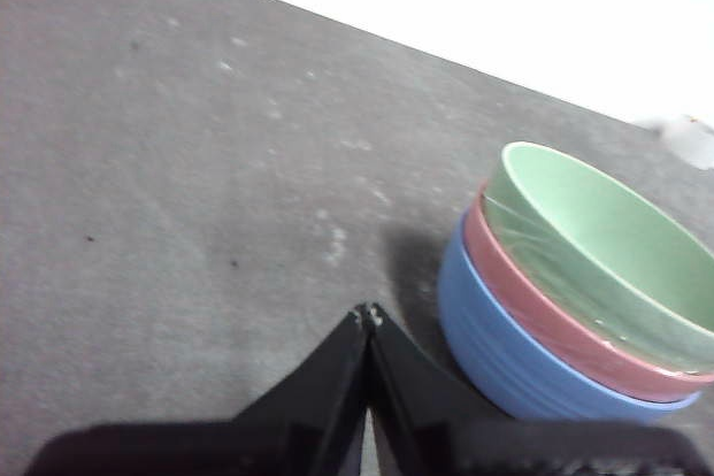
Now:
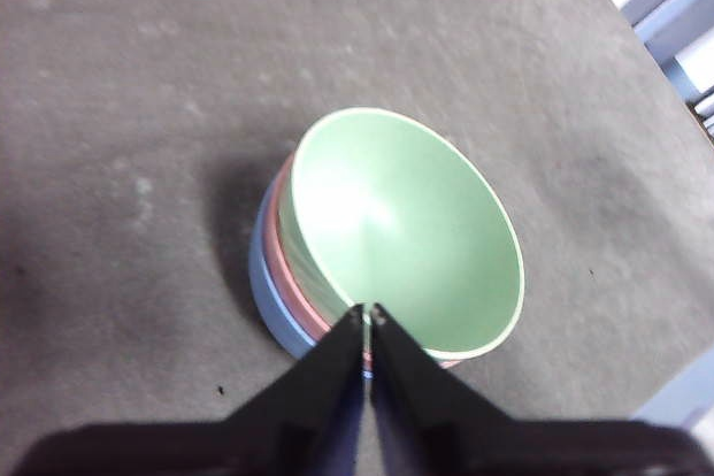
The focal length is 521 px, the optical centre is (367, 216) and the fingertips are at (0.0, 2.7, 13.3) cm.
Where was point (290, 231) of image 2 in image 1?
[511, 219]
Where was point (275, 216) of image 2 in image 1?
[482, 216]
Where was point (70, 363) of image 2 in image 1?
[264, 344]
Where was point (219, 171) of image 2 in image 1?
[400, 240]
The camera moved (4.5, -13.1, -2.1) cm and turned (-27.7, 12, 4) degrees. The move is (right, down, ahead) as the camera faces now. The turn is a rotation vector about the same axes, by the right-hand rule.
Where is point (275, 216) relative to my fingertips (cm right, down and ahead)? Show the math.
Match in image 1: (482, 216)
Lens distortion: small
Without the rotation = (482, 216) rotated by (27.7, -12, -4) degrees = (367, -60)
Disparity in y = -60 − 216 = -276 px
Pixels from centre = -60 − 216 = -276 px
Depth = (focal length × move down − pixels from centre × move ahead) / disparity = (521 × (-13.1) − (-276) × (-2.1)) / (-276) = (-6825.1 − 579.6) / (-276) = -7404.7 / (-276) = 26.8 cm
Right of the camera = (x − centre x) × depth / focal length = (275 − 367) × 26.8 / 521 = -4.7 cm
Down from the camera = (y − centre y) × depth / focal length = (216 − 216) × 26.8 / 521 = 0.0 cm
Offset = (right, down, depth) − fingertips = (-4.7, 0.0, 26.8) − (0.0, 2.7, 13.3) = (-4.7, -2.7, 13.5) cm
Between the fingers? no
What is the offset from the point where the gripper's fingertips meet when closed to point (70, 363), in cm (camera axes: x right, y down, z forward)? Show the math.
Match in image 1: (264, 344)
Lens distortion: small
Without the rotation = (264, 344) rotated by (27.7, -12, -4) degrees = (143, 98)
Disparity in y = 98 − 363 = -265 px
Pixels from centre = 98 − 216 = -118 px
Depth = (focal length × move down − pixels from centre × move ahead) / disparity = (521 × (-13.1) − (-118) × (-2.1)) / (-265) = (-6825.1 − 247.8) / (-265) = -7072.9 / (-265) = 26.7 cm
Right of the camera = (x − centre x) × depth / focal length = (70 − 367) × 26.7 / 521 = -15.2 cm
Down from the camera = (y − centre y) × depth / focal length = (363 − 216) × 26.7 / 521 = 7.5 cm
Offset = (right, down, depth) − fingertips = (-15.2, 7.5, 26.7) − (0.0, 2.7, 13.3) = (-15.2, 4.8, 13.4) cm
Between the fingers? no
